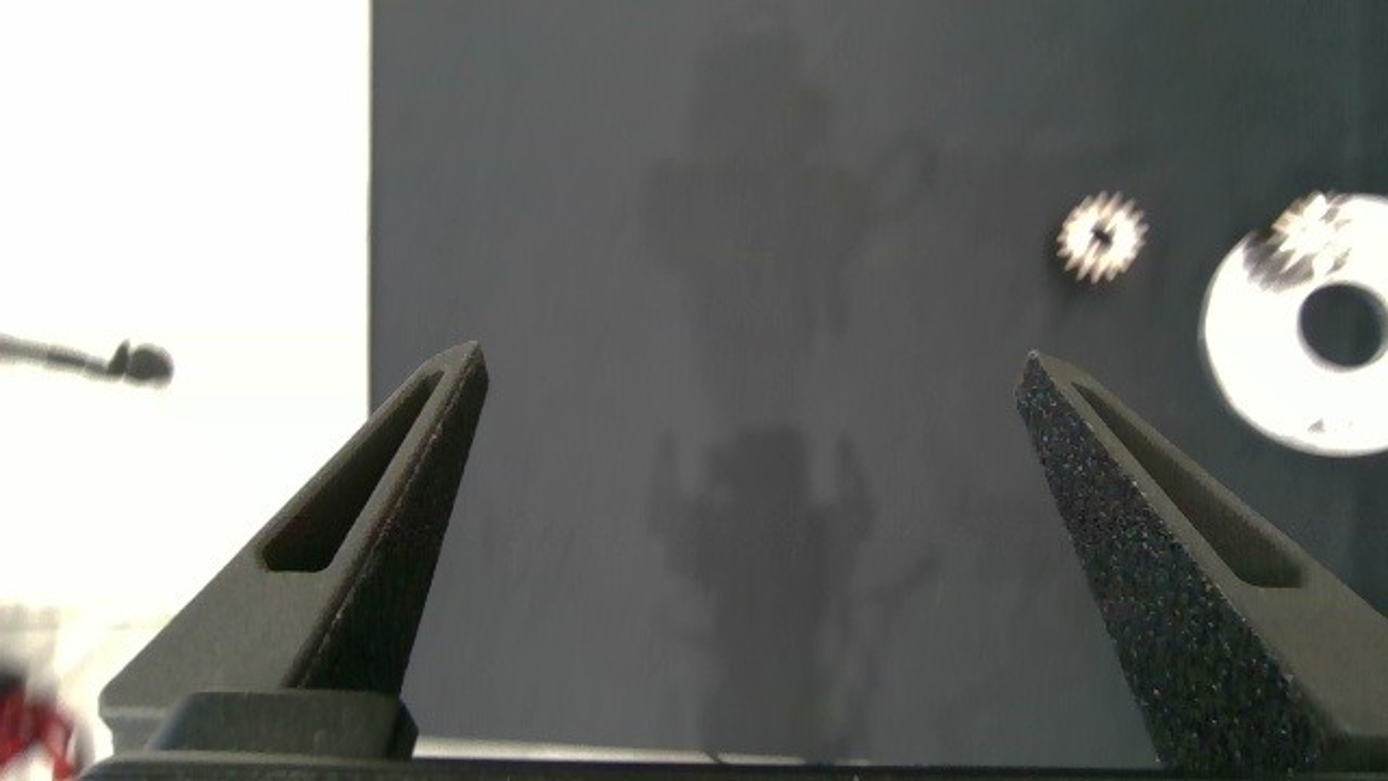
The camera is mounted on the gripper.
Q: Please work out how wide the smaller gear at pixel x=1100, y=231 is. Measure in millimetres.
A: 47 mm
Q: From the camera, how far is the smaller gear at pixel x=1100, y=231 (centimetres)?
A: 39 cm
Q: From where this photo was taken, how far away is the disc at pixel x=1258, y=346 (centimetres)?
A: 39 cm
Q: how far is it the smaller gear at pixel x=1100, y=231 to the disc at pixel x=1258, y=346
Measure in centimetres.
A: 11 cm
